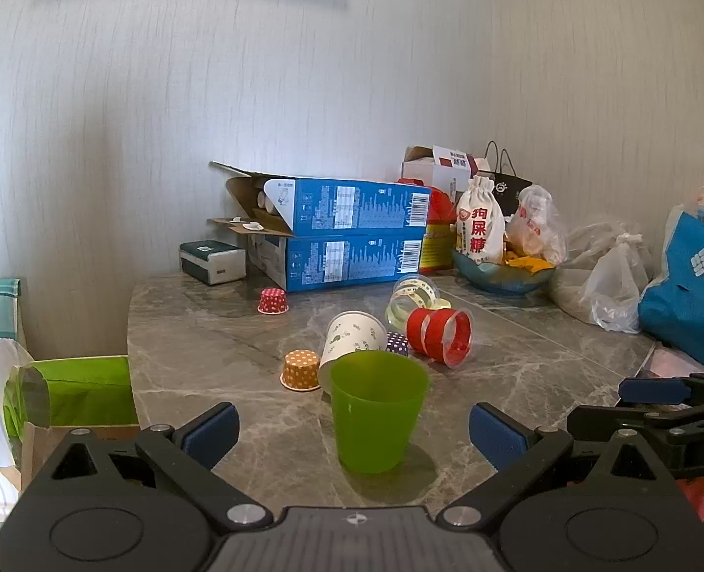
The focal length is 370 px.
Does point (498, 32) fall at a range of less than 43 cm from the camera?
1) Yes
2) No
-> 2
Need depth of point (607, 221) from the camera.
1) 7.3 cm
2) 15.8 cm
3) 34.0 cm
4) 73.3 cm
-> 4
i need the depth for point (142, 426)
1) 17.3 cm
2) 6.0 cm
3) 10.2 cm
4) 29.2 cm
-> 4
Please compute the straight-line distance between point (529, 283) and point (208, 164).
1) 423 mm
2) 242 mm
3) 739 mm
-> 3
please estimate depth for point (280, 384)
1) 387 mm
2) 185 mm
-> 1
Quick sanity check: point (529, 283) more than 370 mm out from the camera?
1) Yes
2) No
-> 1
